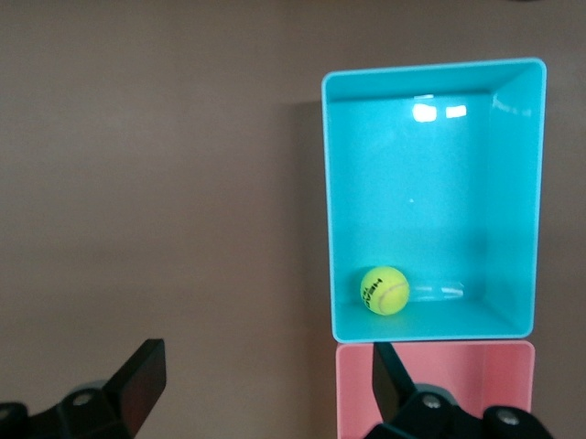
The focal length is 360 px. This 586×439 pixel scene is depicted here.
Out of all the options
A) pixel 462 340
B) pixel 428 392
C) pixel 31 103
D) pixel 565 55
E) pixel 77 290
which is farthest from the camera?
pixel 77 290

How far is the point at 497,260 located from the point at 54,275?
2.163 ft

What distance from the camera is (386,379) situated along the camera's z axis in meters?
0.124

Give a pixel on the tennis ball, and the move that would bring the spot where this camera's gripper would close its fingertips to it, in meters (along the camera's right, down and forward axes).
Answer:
(384, 291), offset (0.129, 0.034, 0.309)

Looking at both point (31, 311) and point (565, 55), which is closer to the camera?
point (565, 55)

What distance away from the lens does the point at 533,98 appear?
38.5 centimetres

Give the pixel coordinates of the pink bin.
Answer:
[441,381]

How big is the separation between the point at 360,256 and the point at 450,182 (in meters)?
0.164

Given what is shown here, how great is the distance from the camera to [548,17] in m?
0.455

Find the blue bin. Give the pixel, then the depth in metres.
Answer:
(522, 183), 0.413 metres

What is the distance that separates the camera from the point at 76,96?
1.656 feet

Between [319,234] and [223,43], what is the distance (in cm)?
29.7

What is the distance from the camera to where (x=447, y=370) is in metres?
0.542

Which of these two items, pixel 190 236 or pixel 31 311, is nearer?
pixel 190 236

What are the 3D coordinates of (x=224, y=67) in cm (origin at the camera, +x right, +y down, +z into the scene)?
(-9.7, -21.3, 48.7)

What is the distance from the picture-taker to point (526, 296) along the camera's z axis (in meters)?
0.416

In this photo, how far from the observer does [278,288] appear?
0.537 metres

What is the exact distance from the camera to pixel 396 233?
1.689 feet

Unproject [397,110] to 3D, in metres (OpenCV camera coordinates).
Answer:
(0.141, -0.152, 0.485)

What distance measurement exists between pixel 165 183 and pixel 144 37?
0.202 meters
